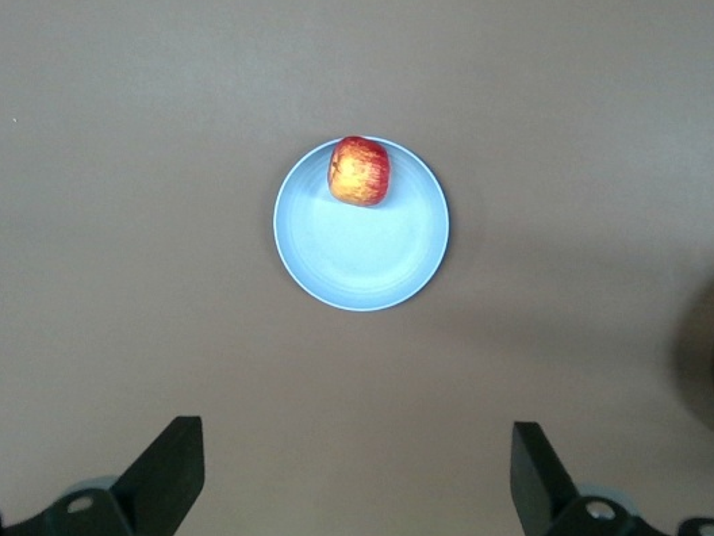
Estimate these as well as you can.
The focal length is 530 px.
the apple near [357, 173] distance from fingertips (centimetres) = 41.5
